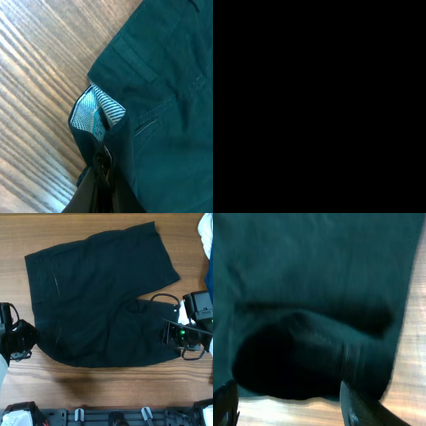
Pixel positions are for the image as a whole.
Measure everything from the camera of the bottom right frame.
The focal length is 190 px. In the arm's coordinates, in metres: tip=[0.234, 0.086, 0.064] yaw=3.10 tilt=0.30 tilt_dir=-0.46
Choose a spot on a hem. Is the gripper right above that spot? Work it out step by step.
Hem: at (313, 323)
Where the gripper would land: (317, 333)
Error right in the picture ≈ -0.004 m
Error up in the picture ≈ 0.009 m
Picture right, in the arm's axes = (cos(yaw), sin(yaw)) = (cos(3.10), sin(3.10)) = (-0.999, 0.042)
Picture up, in the arm's axes = (-sin(yaw), cos(yaw)) = (-0.042, -0.999)
Move = error right * picture right + error up * picture up = -0.004 * (-0.999, 0.042) + 0.009 * (-0.042, -0.999) = (0.004, -0.009) m
Goal = tip + move = (0.234, 0.086) + (0.004, -0.009) = (0.238, 0.077) m
Length of the move = sqrt(0.004^2 + (-0.009)^2) = 0.010 m
Lined up (within 0.02 m)? 0.010 < 0.02, so yes
